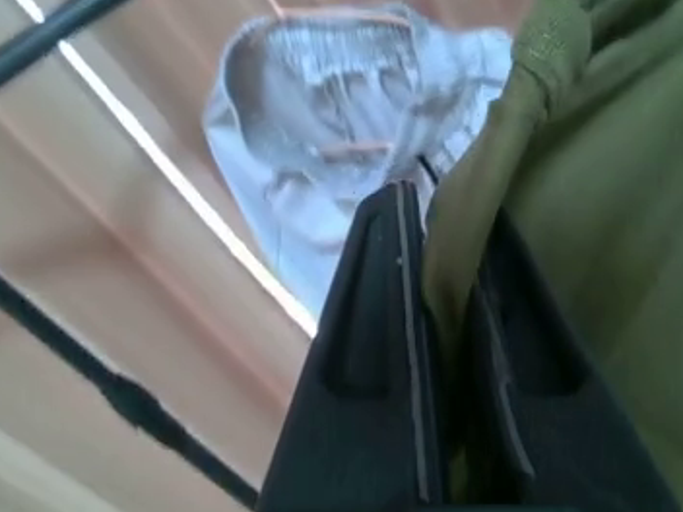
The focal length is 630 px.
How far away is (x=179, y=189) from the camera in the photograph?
2.372ft

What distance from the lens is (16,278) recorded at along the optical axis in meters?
0.70

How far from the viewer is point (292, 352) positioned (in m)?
0.91

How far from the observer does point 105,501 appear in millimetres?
917

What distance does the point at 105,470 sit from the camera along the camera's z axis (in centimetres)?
88.5

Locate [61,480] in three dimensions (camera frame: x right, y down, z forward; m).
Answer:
(-0.374, 0.299, 0.871)

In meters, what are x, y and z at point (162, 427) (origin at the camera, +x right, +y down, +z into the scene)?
(-0.166, 0.159, 0.599)

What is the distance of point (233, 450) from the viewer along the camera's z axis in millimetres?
932

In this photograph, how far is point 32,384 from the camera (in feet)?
2.52

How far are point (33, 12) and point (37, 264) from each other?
26.4 centimetres

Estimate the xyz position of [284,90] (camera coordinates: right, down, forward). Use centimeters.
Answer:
(-4.6, -13.6, 51.2)

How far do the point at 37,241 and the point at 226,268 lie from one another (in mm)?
213

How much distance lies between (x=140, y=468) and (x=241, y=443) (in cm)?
14.0

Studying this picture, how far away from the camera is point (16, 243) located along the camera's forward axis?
26.71 inches

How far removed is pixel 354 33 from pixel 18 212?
1.347 feet

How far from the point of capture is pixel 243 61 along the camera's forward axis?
509 millimetres

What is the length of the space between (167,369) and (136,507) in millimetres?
260
